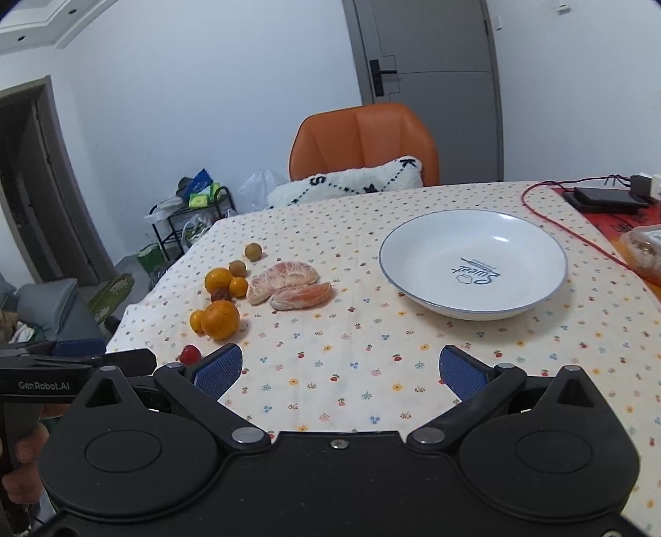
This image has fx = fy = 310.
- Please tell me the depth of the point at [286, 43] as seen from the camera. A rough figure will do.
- 150 centimetres
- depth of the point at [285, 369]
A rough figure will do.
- 27 centimetres
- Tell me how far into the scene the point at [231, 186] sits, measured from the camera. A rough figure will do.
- 205 centimetres
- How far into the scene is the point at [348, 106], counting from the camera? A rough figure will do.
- 171 centimetres
